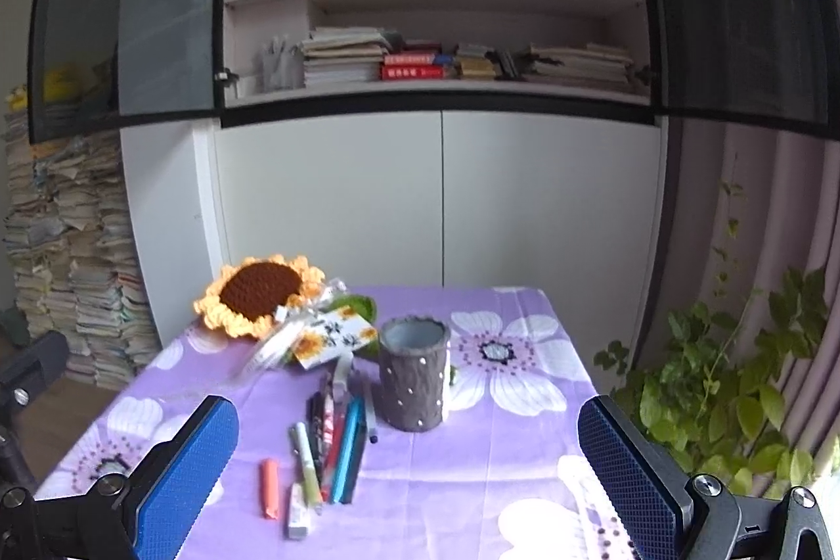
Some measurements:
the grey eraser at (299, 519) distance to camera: 272 mm
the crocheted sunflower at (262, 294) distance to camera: 552 mm
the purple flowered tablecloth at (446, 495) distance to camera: 308 mm
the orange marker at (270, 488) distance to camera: 300 mm
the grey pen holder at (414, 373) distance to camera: 358 mm
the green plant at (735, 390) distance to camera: 501 mm
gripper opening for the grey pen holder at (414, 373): 66 mm
